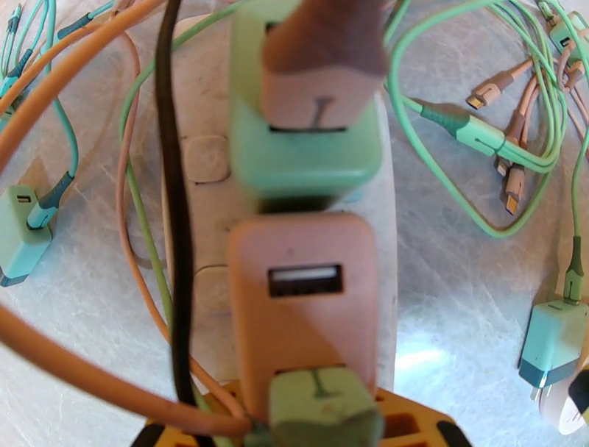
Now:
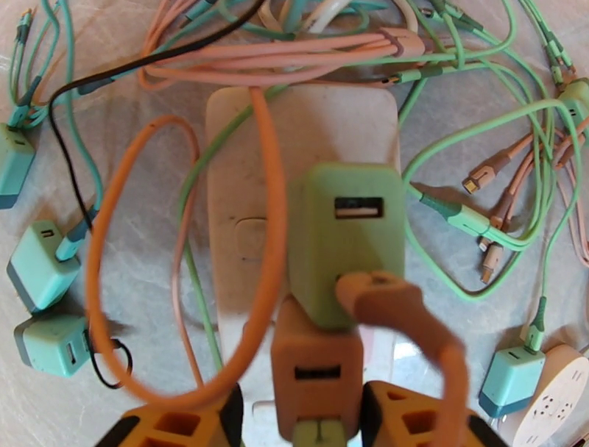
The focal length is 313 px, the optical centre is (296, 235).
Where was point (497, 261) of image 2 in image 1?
[520, 186]
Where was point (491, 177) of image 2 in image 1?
[496, 93]
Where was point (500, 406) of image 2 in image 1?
[545, 372]
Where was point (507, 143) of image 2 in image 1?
[507, 66]
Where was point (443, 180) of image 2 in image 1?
[444, 97]
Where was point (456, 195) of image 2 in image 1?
[461, 111]
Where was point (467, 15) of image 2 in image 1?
out of view
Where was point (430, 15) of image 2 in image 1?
out of view
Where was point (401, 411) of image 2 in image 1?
on the gripper
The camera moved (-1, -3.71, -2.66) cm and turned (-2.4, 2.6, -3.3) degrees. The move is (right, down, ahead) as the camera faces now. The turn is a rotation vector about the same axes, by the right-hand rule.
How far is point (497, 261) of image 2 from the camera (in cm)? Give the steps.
In image 1: (520, 186)
Lens distortion: too large to triangulate
Estimated depth ≈ 14.9 cm
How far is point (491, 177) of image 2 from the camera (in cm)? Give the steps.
In image 1: (496, 93)
Lens distortion: too large to triangulate
Estimated depth ≈ 14.3 cm
